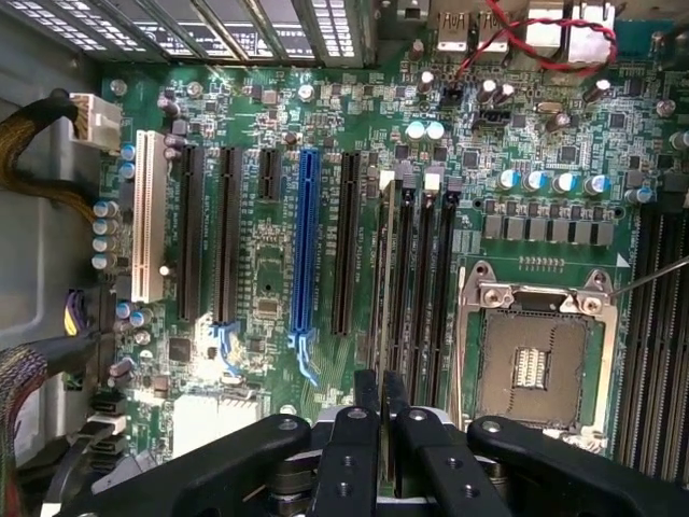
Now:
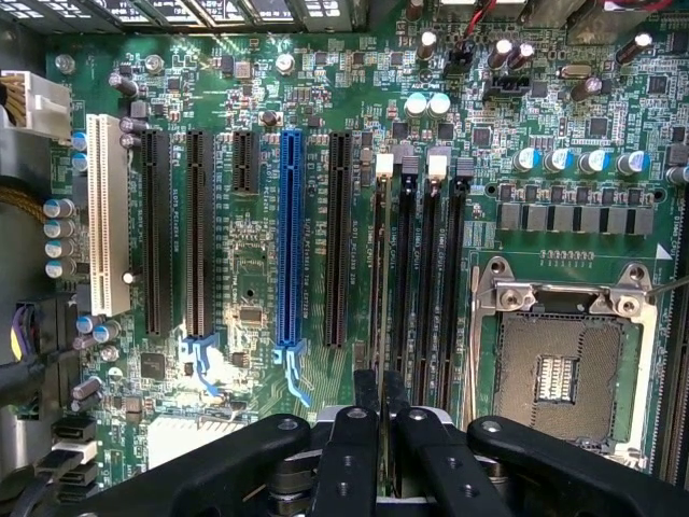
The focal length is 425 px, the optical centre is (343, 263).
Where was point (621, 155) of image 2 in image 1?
[587, 178]
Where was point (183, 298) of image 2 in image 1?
[210, 290]
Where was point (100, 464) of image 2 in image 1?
[128, 437]
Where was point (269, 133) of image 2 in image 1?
[290, 150]
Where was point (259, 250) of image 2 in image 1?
[278, 250]
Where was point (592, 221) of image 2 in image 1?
[562, 233]
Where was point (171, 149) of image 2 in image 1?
[205, 161]
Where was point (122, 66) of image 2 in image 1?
[167, 90]
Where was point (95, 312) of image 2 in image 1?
[134, 299]
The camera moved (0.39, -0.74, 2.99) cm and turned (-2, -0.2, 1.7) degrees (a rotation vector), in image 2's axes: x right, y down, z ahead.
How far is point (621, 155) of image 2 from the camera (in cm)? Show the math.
Same point in image 1: (587, 178)
Lens distortion: small
Without the rotation = (587, 178) rotated by (2, 0.2, -1.7) degrees = (588, 155)
Shift in x = 588 - 621 = -33 px
Pixels from centre = 588 - 343 = 245 px
Depth = (focal length × move right - pixels from centre × move ahead) / shift = (425 × 0.39 - 245 × 2.99) / (-33) = (165.75 - 732.55) / (-33) = -566.8 / (-33) = 17.2 cm
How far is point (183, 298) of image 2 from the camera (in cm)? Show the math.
Same point in image 1: (210, 290)
Lens distortion: small
Without the rotation = (210, 290) rotated by (2, 0.2, -1.7) degrees = (212, 279)
Shift in x = 212 - 183 = 29 px
Pixels from centre = 212 - 343 = -131 px
Depth = (focal length × move right - pixels from centre × move ahead) / shift = (425 × 0.39 - (-131) × 2.99) / 29 = (165.75 - (-391.69)) / 29 = 557.44 / 29 = 19.2 cm
